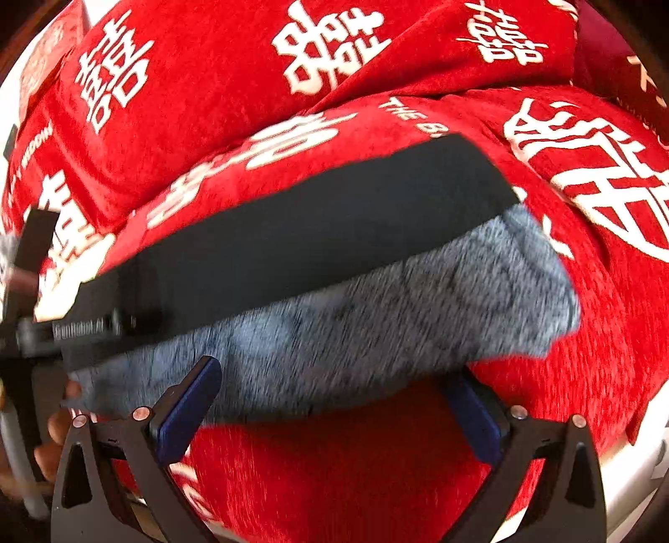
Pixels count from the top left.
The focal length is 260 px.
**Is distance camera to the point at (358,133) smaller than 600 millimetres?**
Yes.

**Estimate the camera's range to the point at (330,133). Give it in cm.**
27.5 centimetres or so.

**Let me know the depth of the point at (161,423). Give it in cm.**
That's 6.0 centimetres.

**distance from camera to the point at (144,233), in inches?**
Around 12.7 inches.

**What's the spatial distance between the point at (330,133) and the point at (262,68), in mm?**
I get 180 millimetres.

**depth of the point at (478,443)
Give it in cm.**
Around 6.5 centimetres.

